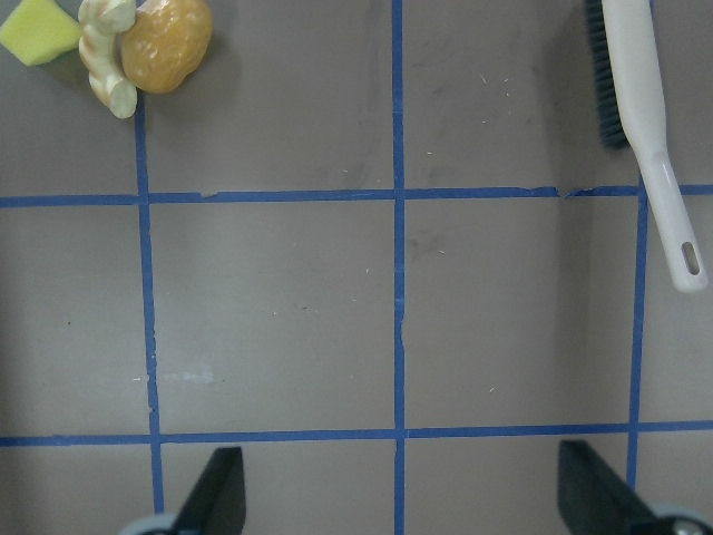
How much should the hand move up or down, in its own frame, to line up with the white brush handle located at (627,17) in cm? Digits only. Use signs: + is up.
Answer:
23.9
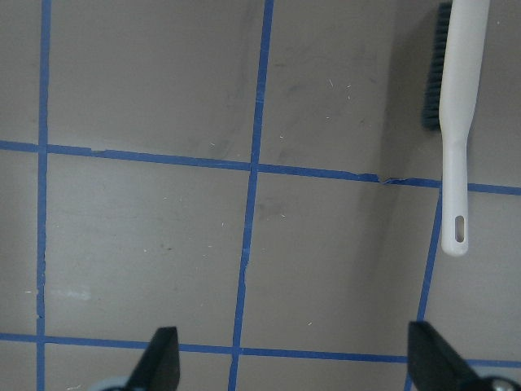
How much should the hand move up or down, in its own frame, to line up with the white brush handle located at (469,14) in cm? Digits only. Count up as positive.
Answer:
21.8
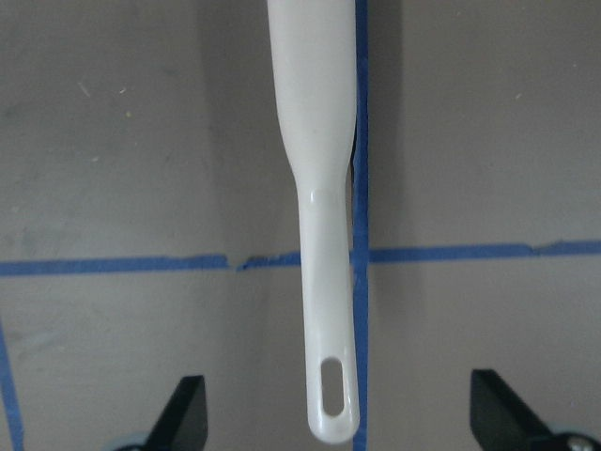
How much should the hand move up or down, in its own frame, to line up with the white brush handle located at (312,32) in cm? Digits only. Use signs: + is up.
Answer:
13.9
